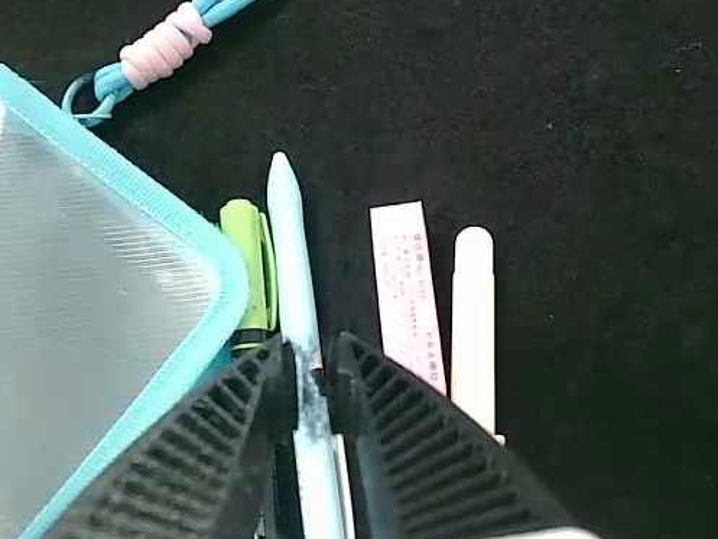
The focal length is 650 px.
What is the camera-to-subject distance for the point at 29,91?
0.697ft

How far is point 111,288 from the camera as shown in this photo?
0.21 metres

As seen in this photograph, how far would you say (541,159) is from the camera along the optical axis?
21.3 cm

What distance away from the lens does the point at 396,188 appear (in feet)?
0.71

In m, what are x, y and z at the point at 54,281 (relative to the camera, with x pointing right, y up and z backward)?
(-0.100, -0.004, -0.216)

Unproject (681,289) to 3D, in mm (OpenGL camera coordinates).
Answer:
(95, -6, -196)

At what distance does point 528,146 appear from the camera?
21.5 cm

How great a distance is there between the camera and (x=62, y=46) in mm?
248

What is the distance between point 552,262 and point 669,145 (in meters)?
0.06

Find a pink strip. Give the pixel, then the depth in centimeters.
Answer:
[405, 302], 19.7 centimeters

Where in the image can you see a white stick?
[473,309]

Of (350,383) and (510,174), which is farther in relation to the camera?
(510,174)

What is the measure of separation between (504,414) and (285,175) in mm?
99

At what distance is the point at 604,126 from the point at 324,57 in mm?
98

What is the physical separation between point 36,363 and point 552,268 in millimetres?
165

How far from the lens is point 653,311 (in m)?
0.20

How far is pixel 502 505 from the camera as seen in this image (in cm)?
9.2

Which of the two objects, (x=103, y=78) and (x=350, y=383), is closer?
(x=350, y=383)

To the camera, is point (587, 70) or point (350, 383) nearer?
point (350, 383)
